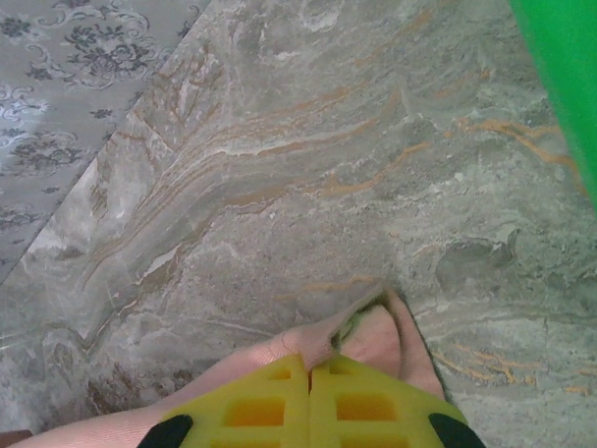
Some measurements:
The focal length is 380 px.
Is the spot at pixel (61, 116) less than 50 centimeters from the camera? yep
